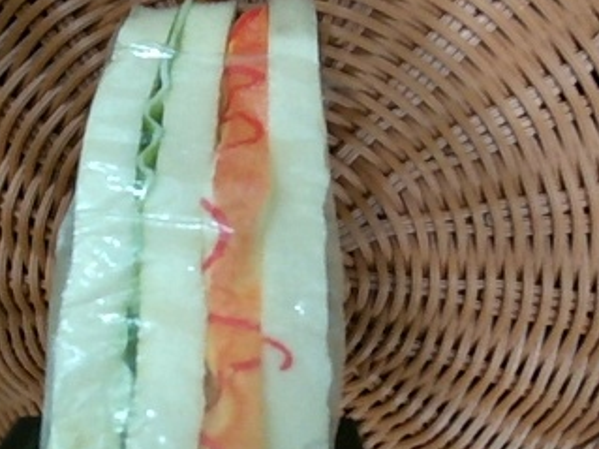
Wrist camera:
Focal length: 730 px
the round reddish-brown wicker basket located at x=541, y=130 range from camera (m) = 0.190
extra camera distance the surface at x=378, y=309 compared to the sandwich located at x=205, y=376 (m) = 0.088
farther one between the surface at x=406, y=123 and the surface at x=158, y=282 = surface at x=406, y=123
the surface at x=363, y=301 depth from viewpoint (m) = 0.210
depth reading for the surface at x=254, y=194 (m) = 0.140
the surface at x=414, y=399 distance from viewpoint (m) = 0.218
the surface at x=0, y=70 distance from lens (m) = 0.191
